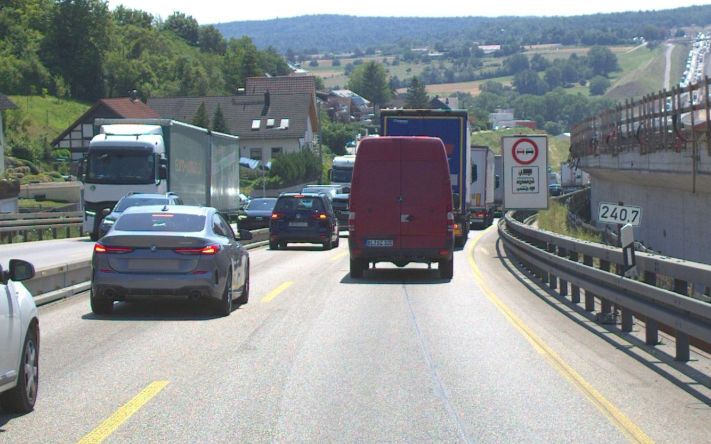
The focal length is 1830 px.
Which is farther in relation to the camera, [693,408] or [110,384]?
[110,384]

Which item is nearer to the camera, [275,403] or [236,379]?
[275,403]

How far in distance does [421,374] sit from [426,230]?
55.6ft

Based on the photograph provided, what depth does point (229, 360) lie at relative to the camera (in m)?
17.2

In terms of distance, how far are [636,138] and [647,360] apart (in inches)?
1821

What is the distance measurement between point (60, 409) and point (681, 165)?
39445 millimetres

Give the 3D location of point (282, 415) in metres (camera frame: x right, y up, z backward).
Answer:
(-0.52, -1.36, -12.95)

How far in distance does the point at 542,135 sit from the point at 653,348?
30052 mm

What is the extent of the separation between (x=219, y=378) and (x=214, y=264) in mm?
7161

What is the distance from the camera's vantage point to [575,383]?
15.3 m

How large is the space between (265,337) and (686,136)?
104 ft

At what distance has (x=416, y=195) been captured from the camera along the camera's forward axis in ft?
108

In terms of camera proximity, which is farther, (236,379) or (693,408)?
(236,379)

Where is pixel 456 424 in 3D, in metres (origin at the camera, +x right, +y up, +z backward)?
(0.69, -1.38, -12.56)

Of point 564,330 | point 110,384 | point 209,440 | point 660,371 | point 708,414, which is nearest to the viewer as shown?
point 209,440

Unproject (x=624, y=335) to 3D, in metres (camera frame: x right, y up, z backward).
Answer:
(3.05, -1.27, -20.60)

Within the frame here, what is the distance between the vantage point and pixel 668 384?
15.3 meters

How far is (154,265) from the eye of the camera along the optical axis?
2255cm

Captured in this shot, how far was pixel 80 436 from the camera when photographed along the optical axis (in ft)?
38.6

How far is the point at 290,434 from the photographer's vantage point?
1194 cm

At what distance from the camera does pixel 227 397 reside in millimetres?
14065

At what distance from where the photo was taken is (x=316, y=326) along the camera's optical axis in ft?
71.7

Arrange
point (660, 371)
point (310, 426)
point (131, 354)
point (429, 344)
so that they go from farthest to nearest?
point (429, 344) > point (131, 354) > point (660, 371) > point (310, 426)
